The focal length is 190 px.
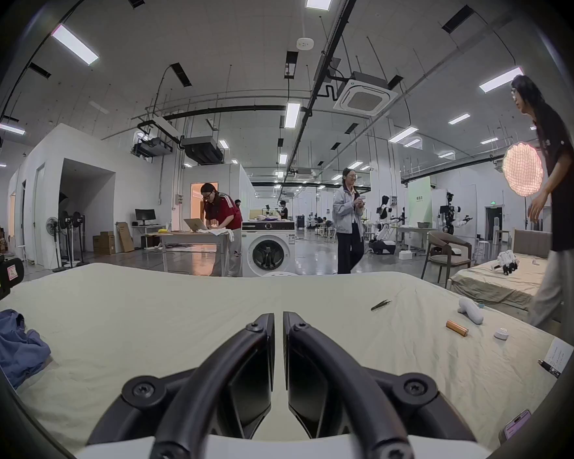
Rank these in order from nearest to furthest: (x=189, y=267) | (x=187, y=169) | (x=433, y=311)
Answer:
(x=433, y=311), (x=189, y=267), (x=187, y=169)

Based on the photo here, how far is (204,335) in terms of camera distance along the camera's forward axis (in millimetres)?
367

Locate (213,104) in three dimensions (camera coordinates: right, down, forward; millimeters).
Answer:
(-2623, -4613, 5438)

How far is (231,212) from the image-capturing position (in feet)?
7.36

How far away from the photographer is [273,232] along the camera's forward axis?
78.77 inches

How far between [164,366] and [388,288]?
0.80 meters

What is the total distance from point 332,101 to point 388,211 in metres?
4.45

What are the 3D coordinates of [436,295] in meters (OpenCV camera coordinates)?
(0.591, 0.255, 0.541)

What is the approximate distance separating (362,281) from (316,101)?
22.987 ft

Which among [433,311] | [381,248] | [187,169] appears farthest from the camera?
[187,169]

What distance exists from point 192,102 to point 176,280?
7.11 metres

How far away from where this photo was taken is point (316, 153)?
28.982 feet

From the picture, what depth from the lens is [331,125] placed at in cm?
738.2

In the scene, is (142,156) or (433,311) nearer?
(433,311)

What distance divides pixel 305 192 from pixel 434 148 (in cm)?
757.8

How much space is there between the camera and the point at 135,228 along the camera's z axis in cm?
469.2

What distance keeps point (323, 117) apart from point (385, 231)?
536.5cm

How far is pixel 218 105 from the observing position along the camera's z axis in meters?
5.52

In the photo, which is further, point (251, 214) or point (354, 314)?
point (251, 214)

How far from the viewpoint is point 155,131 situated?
4.92 meters

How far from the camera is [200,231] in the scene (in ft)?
6.20

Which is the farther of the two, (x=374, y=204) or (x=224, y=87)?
(x=374, y=204)

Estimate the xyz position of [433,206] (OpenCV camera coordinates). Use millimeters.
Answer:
(4057, -656, 4089)
